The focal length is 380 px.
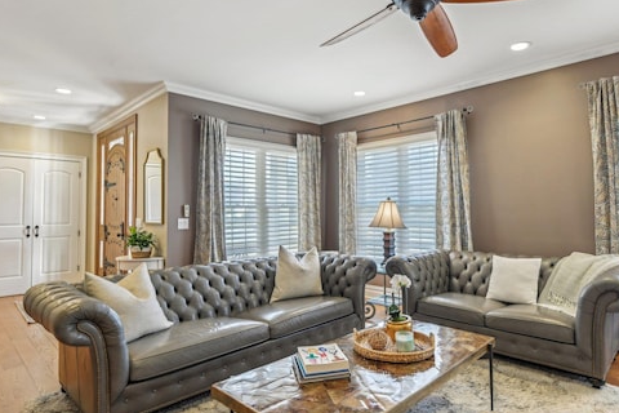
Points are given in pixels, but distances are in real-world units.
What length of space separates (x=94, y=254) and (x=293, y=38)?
543cm

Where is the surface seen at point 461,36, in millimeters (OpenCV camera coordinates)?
(1348, -1498, 3222)

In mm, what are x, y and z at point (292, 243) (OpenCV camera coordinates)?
(-240, 562, 5758)

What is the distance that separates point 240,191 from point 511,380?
3.86 metres

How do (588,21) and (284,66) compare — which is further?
(284,66)

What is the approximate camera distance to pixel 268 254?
5.50m

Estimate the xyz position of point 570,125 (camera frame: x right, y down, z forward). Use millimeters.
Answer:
(2602, -802, 3510)

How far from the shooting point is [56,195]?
22.1 feet

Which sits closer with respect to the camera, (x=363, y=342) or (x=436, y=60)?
(x=363, y=342)

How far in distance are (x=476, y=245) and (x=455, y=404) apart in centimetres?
225

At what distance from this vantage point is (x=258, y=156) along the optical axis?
17.9 feet

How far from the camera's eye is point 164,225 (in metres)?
4.58

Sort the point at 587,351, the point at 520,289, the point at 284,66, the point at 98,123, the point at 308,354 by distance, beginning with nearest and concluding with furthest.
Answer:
the point at 308,354, the point at 587,351, the point at 520,289, the point at 284,66, the point at 98,123

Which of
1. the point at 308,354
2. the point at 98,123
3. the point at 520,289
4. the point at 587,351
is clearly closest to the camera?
the point at 308,354

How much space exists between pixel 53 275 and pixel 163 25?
536 cm

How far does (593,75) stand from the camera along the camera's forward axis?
11.1 ft

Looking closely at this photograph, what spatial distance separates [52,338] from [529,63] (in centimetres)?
572

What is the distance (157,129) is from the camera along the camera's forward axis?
4.76 m

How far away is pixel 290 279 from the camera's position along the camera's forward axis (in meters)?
3.62

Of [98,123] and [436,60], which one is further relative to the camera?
[98,123]

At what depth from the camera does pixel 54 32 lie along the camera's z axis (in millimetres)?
3357

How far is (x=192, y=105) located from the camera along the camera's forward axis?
475cm

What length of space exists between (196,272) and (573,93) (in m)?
3.94
